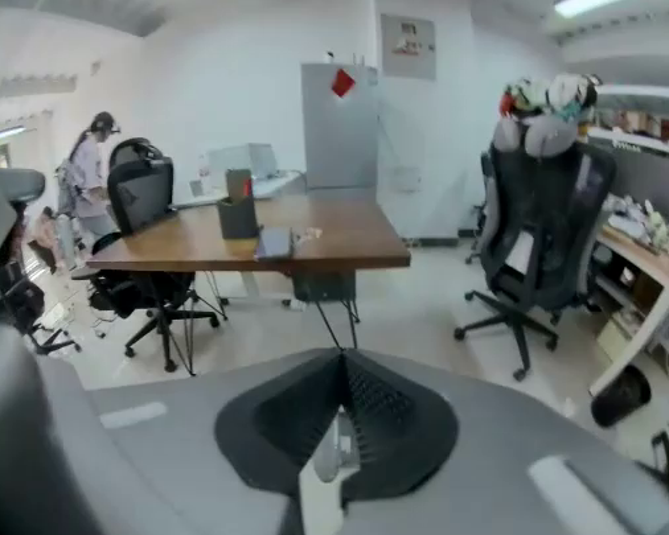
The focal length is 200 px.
camera depth of the spot at (361, 164) (m): 1.32
the spot at (512, 338) distance from viewpoint (m): 0.95
the spot at (425, 194) range from camera (m): 1.77
the spot at (504, 140) range from camera (m): 0.45
viewer distance to the spot at (254, 350) (m): 1.05
the spot at (378, 171) ↔ the spot at (425, 194) distance (m): 0.53
